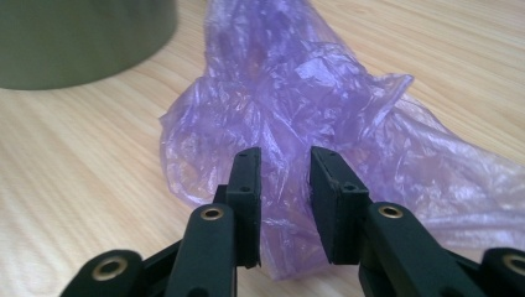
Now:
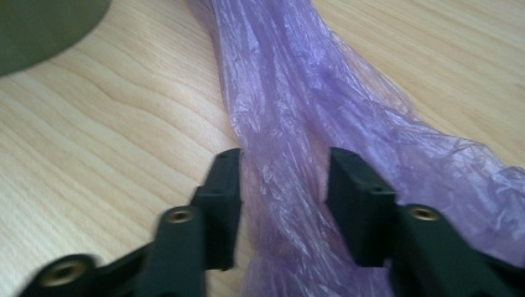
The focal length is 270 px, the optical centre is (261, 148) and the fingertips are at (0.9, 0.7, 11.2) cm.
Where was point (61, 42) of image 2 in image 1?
[141, 55]
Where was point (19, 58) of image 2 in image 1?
[113, 66]
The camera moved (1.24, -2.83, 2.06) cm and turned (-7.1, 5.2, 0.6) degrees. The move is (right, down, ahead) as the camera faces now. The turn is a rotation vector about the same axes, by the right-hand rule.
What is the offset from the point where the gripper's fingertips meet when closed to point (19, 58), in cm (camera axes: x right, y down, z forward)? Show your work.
Match in image 1: (113, 66)
Lens distortion: small
Corrected for the turn = (113, 66) rotated by (7.1, -5.2, -0.6) degrees = (70, 24)
Shift in x = 70 - 19 = 51 px
Pixels from centre = 70 - 261 = -191 px
Depth = (focal length * move right - pixels from centre * move ahead) / shift = (270 * 1.24 - (-191) * 2.06) / 51 = (334.8 - (-393.46)) / 51 = 728.26 / 51 = 14.3 cm
Right of the camera: about -13.0 cm
Down from the camera: about -4.8 cm
Offset = (right, down, depth) - fingertips = (-13.0, -4.8, 14.3) - (0.9, 0.7, 11.2) = (-13.9, -5.5, 3.1) cm
Is that point where the fingertips would close? no
